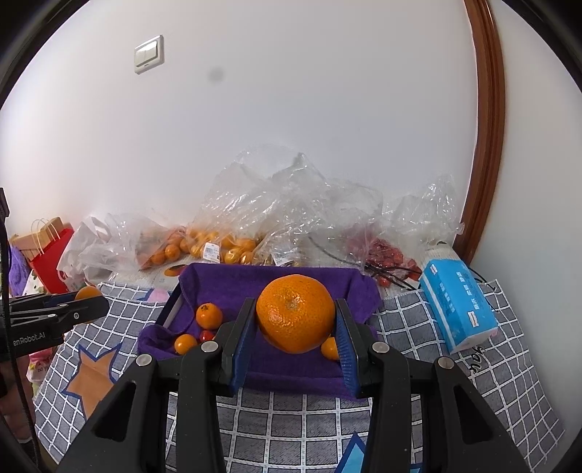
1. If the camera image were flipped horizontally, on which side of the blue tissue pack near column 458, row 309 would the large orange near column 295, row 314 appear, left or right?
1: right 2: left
1
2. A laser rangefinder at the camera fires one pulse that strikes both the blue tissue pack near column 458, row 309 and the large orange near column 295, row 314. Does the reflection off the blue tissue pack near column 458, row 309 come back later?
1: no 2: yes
2
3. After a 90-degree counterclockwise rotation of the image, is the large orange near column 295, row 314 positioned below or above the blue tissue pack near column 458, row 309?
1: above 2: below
2
